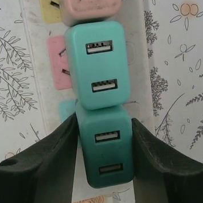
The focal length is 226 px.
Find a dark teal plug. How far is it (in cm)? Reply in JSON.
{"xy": [106, 151], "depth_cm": 11.6}
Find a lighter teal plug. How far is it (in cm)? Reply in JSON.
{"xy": [95, 65], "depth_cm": 10.7}
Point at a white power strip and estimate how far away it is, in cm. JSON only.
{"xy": [33, 54], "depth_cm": 14.0}
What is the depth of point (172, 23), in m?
0.186
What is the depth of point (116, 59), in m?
0.108
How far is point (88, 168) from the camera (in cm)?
11.8
